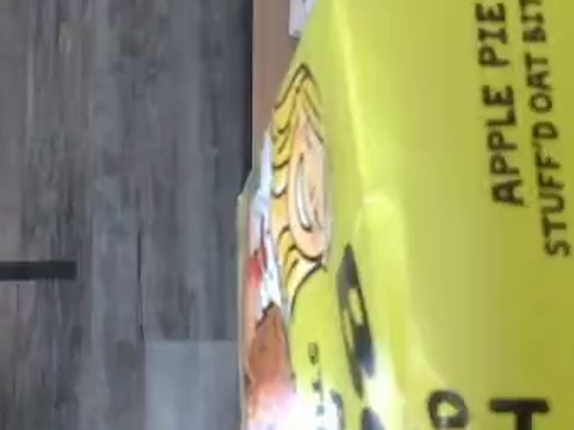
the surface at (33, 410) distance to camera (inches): 39
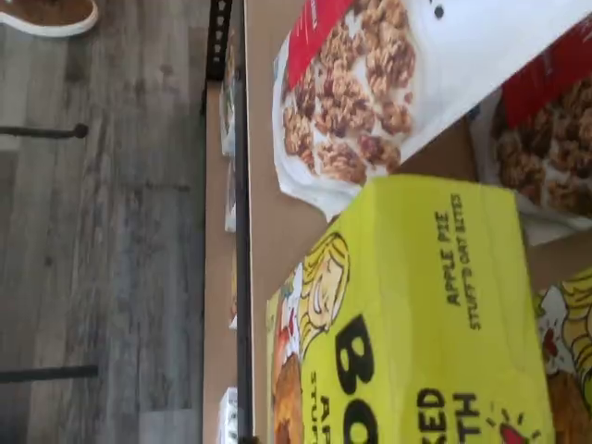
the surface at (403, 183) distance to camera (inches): 6
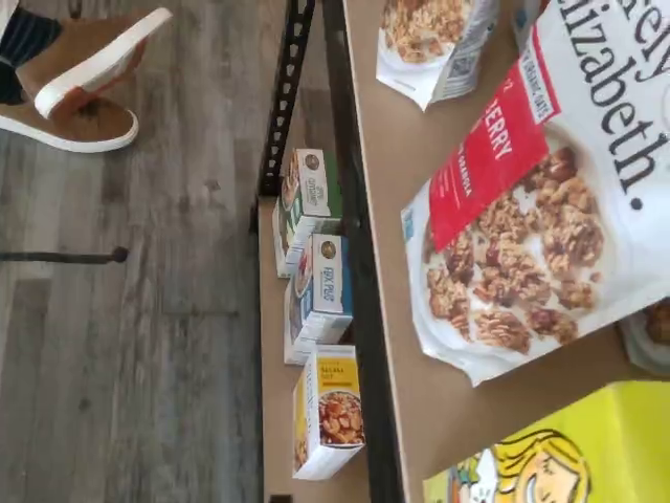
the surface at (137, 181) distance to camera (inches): 49
